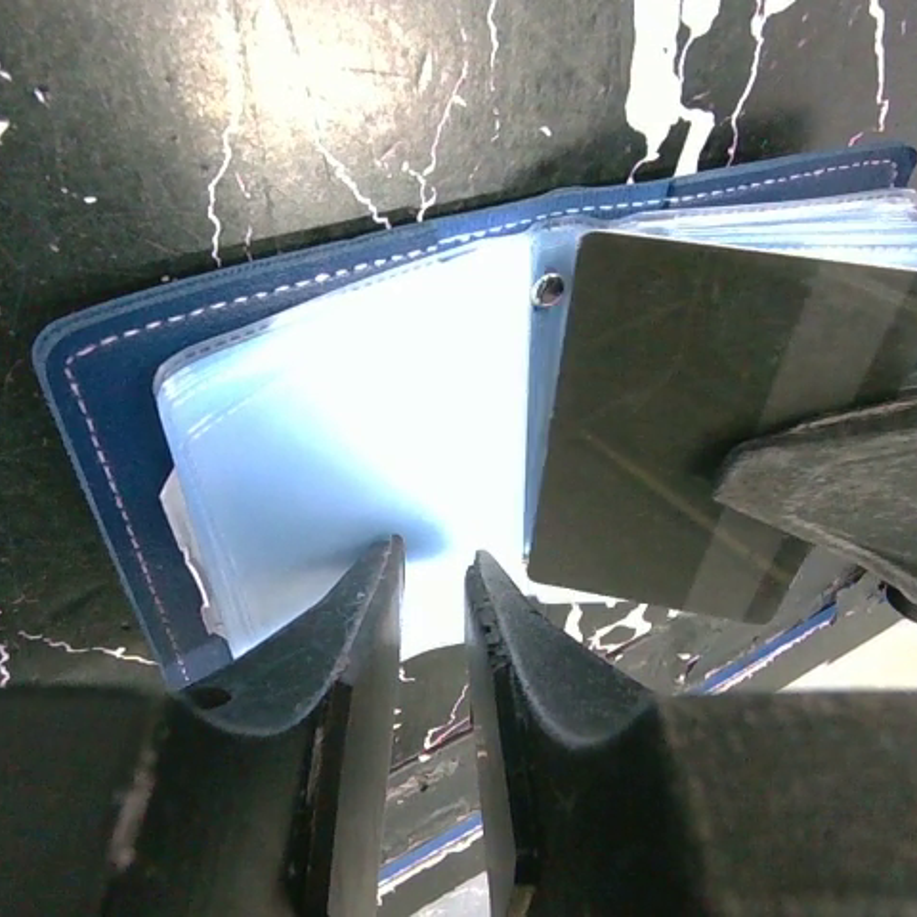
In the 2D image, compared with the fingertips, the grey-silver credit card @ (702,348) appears higher.
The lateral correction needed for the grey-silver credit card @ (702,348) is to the right.
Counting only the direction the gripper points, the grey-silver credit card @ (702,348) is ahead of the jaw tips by 0.5 inches.
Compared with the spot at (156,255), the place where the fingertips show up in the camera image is lower.
